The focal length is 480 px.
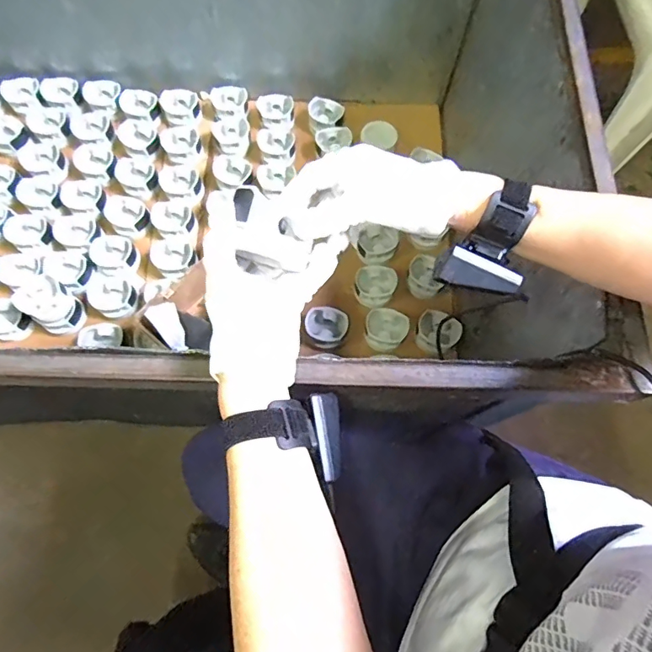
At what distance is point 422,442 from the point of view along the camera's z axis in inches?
17.90

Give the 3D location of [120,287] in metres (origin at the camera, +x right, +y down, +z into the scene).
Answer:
(-0.383, -0.072, 0.891)

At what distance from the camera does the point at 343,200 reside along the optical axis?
0.403 m

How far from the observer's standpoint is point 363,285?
2.915 feet

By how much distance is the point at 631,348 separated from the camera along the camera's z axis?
0.414 meters

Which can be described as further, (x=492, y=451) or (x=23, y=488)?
(x=23, y=488)

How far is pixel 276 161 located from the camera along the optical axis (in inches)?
38.52

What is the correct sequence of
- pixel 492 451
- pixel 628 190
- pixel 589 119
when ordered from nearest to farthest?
pixel 492 451 < pixel 589 119 < pixel 628 190

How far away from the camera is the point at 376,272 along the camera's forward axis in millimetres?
886

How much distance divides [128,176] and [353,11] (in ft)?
1.748

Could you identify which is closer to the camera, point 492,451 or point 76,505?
point 492,451

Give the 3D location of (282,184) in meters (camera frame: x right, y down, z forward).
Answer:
(-0.087, -0.283, 0.958)

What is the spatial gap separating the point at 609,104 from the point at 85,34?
1291 mm

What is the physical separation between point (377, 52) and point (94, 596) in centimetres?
122.0

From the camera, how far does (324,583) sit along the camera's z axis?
28.5 cm

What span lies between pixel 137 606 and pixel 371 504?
74.2cm

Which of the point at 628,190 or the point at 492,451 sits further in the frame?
the point at 628,190

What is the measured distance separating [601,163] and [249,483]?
452mm

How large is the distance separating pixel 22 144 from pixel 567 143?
3.301 ft

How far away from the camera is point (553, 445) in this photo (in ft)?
3.432

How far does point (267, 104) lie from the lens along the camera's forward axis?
102.6 cm

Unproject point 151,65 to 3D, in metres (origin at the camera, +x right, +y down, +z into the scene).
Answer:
(-0.370, -0.551, 1.008)

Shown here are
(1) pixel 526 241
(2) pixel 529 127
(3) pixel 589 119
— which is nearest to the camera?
(1) pixel 526 241
